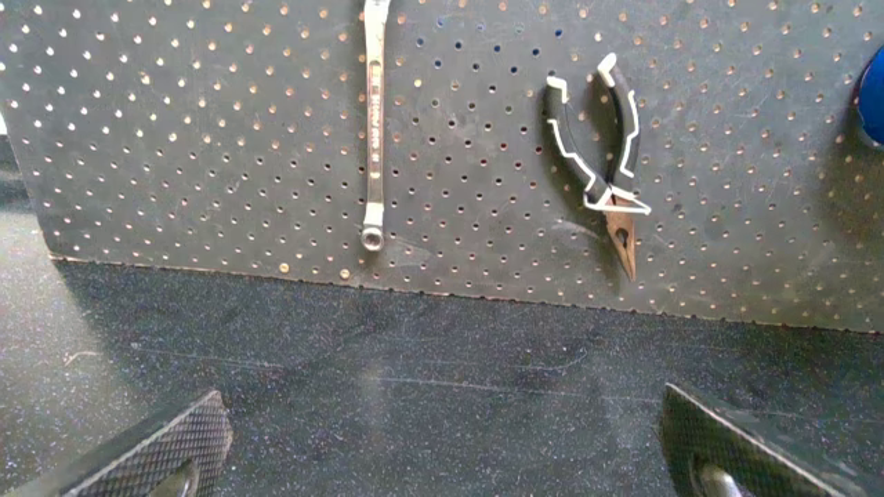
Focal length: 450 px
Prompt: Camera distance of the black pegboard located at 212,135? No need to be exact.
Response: 33 centimetres

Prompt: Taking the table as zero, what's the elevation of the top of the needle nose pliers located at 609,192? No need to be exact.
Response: 19 centimetres

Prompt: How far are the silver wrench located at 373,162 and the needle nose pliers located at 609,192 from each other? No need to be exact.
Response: 17 centimetres

